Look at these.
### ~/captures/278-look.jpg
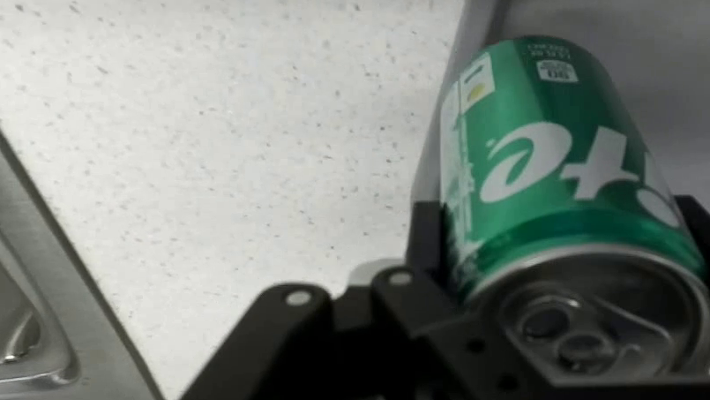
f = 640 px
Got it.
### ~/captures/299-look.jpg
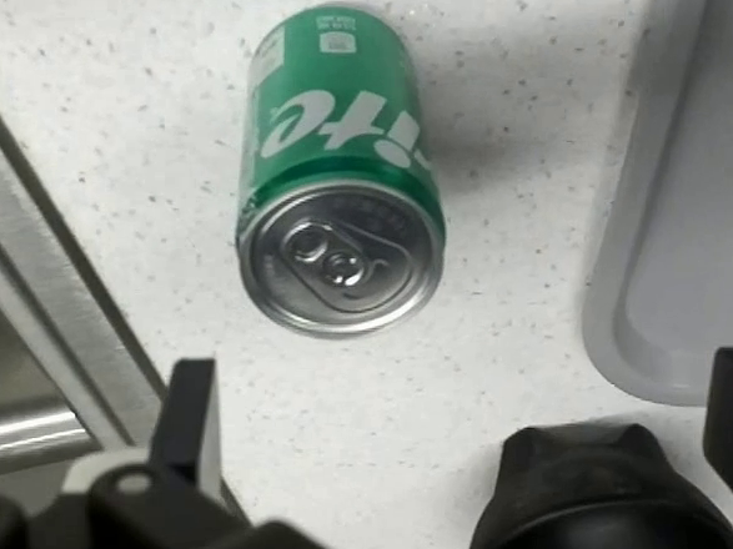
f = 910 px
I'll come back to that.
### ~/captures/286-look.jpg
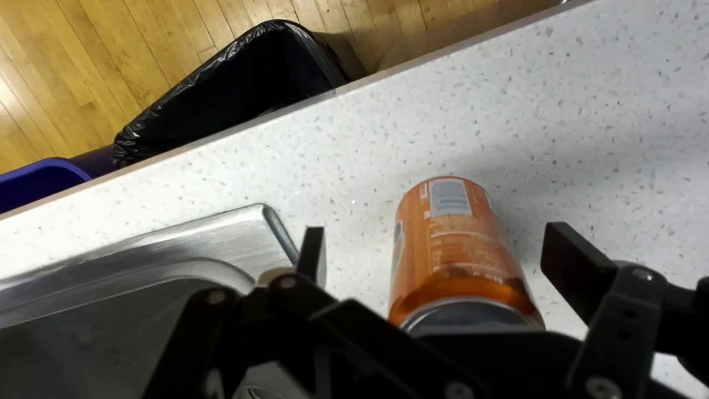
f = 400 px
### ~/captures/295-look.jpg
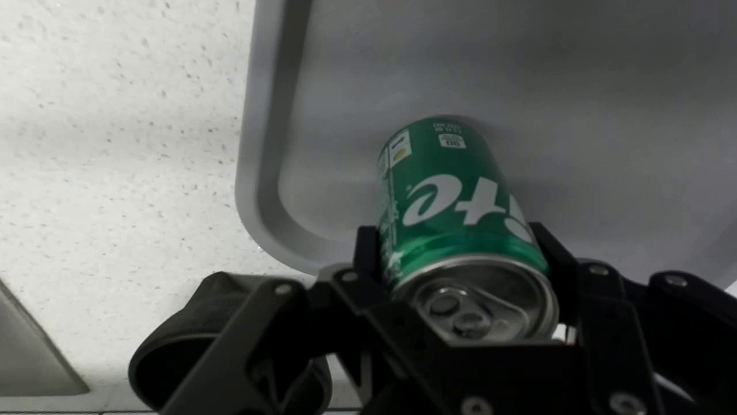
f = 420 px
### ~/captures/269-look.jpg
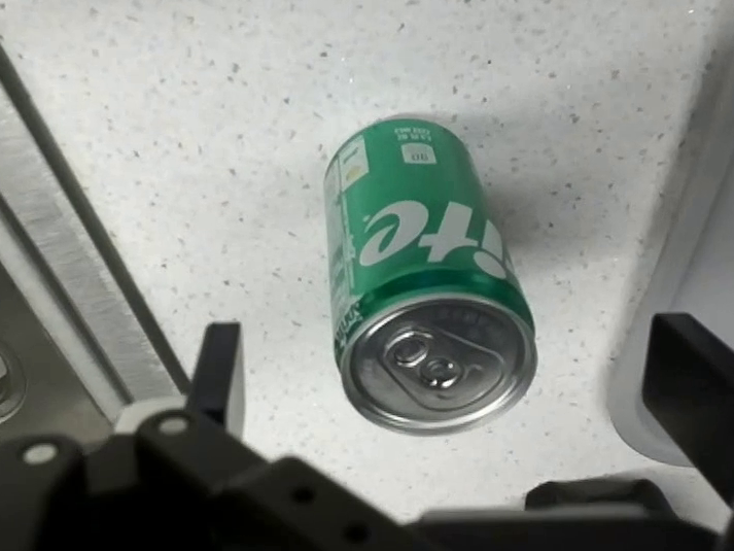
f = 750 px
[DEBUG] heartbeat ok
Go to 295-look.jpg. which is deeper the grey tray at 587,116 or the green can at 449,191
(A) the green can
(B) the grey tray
(B) the grey tray
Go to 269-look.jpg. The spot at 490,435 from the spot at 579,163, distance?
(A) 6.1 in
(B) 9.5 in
(A) 6.1 in
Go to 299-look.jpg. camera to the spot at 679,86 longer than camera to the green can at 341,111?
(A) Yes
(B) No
(A) Yes
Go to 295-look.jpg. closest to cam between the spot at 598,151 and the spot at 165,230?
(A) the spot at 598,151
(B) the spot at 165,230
(A) the spot at 598,151
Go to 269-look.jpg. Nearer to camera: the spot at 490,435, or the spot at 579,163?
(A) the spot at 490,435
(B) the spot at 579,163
(B) the spot at 579,163
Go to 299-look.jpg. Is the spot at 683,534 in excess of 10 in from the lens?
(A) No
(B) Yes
(B) Yes
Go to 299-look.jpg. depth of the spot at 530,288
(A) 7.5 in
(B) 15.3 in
(B) 15.3 in
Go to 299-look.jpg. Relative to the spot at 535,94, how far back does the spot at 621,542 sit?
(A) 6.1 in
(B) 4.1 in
(B) 4.1 in
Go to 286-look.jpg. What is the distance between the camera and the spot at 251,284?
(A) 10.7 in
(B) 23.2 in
(A) 10.7 in
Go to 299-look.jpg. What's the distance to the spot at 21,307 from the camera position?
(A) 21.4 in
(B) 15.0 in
(B) 15.0 in
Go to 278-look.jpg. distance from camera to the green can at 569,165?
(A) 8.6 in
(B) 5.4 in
(B) 5.4 in
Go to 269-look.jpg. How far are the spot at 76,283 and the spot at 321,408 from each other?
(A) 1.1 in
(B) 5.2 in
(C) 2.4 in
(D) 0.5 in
(B) 5.2 in
